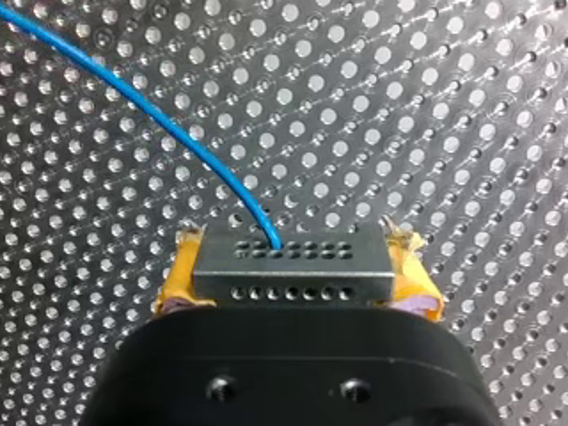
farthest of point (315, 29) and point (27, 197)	point (27, 197)
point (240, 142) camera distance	13 in
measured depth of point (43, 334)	16 in
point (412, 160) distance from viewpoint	13 in
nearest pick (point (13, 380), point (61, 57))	point (61, 57)
